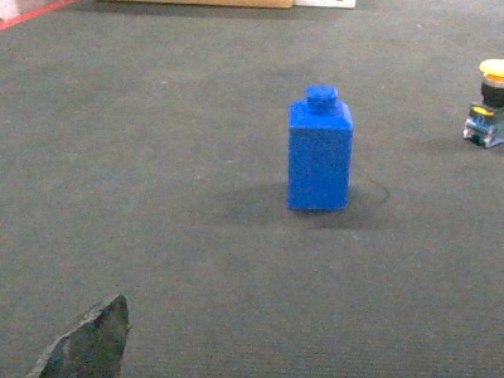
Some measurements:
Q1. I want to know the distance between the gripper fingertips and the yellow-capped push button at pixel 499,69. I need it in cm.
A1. 44

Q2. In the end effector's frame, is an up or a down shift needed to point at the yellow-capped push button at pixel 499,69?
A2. down

